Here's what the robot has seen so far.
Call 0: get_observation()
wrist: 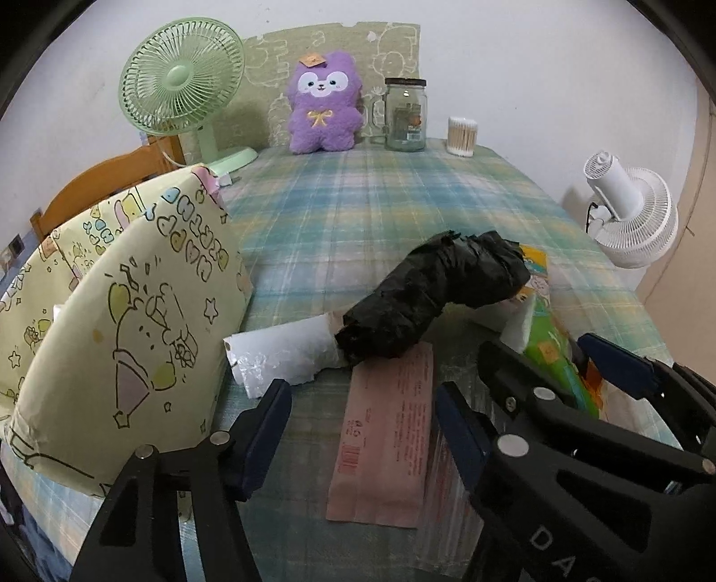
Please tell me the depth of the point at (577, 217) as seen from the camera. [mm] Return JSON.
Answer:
{"result_mm": 595}
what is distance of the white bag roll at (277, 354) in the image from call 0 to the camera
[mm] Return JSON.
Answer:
{"result_mm": 131}
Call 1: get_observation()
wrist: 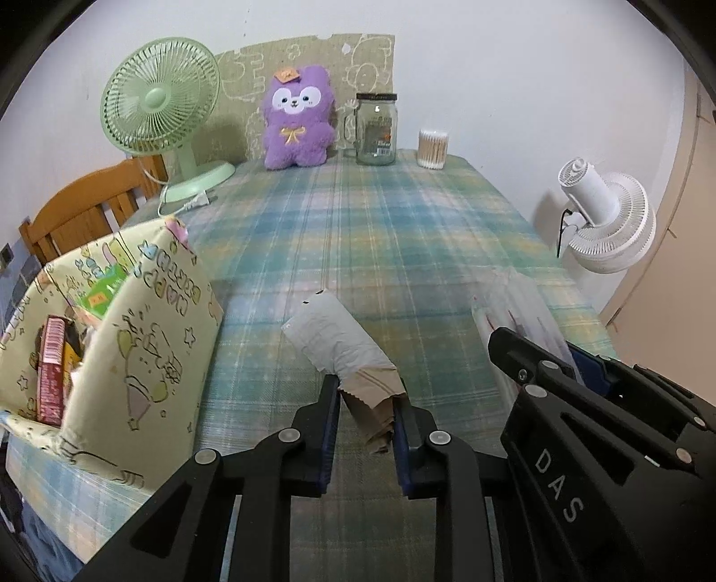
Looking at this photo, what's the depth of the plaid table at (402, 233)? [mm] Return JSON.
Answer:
{"result_mm": 290}
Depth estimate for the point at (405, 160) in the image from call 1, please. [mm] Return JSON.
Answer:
{"result_mm": 484}
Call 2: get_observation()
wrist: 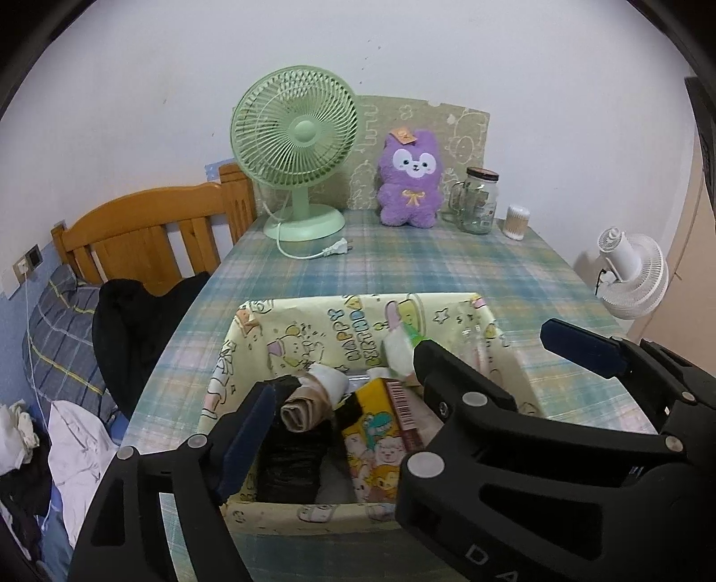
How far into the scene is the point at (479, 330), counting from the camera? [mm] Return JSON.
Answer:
{"result_mm": 201}
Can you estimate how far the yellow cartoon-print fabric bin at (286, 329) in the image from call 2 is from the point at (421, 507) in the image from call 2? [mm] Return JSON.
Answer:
{"result_mm": 184}
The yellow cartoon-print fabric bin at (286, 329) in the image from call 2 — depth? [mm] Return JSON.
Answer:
{"result_mm": 214}
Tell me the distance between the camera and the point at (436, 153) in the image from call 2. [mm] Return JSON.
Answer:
{"result_mm": 503}
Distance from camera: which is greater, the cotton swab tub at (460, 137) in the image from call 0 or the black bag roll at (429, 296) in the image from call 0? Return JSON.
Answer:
{"result": "cotton swab tub"}
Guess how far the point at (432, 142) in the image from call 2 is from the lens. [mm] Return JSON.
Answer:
{"result_mm": 501}
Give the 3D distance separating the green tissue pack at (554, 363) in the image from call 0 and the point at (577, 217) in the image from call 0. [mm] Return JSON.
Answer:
{"result_mm": 821}
